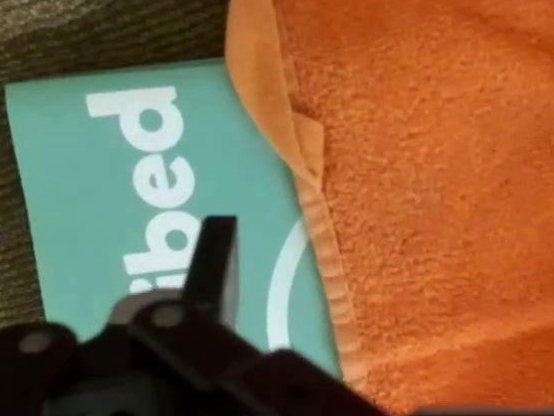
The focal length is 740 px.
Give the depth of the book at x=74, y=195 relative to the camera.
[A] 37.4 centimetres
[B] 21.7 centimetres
B
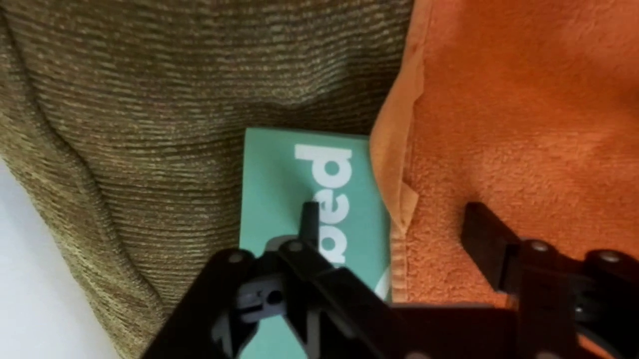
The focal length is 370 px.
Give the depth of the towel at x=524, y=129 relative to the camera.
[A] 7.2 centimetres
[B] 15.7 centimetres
B
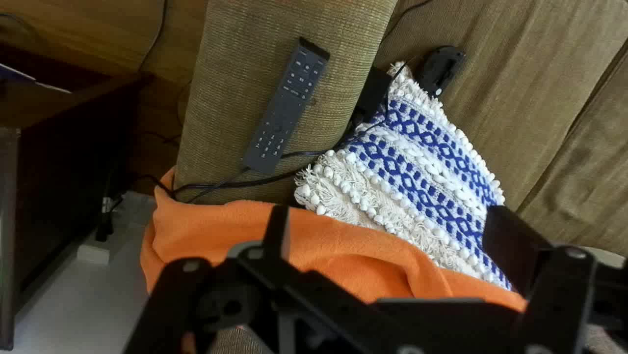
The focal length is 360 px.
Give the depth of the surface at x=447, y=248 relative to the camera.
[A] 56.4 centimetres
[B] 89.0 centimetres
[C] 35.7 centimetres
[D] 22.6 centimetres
A
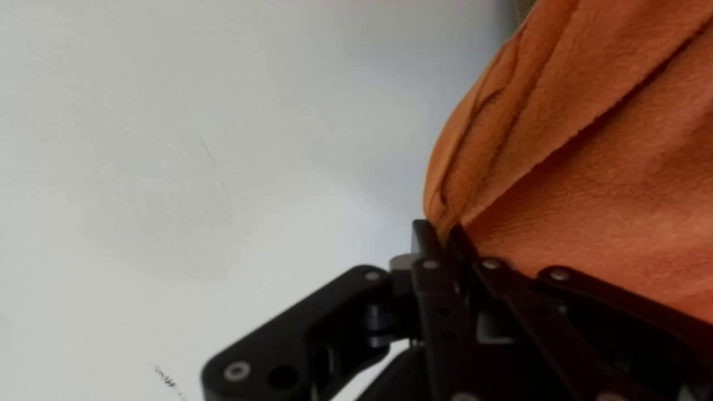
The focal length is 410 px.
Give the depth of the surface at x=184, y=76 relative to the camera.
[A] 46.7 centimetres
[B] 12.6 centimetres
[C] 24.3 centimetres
C
